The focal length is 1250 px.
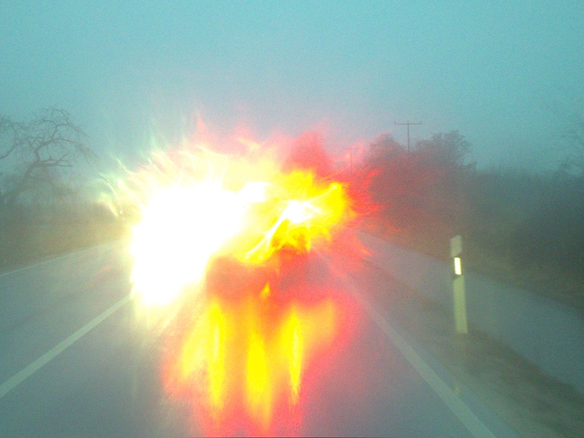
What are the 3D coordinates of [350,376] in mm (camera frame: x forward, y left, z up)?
(10643, -497, -1334)

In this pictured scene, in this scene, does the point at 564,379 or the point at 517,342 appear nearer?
the point at 564,379

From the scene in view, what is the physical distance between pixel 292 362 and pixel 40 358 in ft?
32.4

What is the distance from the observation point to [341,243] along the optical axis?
803 inches

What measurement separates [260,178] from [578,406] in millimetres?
11371

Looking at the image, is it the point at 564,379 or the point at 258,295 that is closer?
the point at 564,379

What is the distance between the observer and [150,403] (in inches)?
346

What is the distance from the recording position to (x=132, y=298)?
1757cm

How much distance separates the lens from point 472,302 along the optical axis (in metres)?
13.8

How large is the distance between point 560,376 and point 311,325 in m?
8.95

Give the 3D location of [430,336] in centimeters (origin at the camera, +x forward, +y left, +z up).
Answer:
(1386, -153, -129)

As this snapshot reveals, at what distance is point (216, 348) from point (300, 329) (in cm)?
139

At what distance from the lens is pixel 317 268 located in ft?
66.8

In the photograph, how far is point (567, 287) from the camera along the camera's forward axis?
23179mm

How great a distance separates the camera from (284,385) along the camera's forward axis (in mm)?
20252

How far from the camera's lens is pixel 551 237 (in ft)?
93.4

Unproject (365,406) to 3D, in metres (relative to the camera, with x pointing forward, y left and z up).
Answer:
(8.91, -0.52, -1.32)

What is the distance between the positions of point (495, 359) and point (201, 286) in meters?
8.44

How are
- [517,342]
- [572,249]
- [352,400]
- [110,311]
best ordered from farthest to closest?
[572,249] → [110,311] → [517,342] → [352,400]

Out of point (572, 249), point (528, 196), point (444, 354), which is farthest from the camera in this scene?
point (528, 196)

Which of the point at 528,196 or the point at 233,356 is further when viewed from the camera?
the point at 528,196

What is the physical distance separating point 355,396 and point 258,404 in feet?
35.9

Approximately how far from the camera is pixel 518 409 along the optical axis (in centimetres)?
934
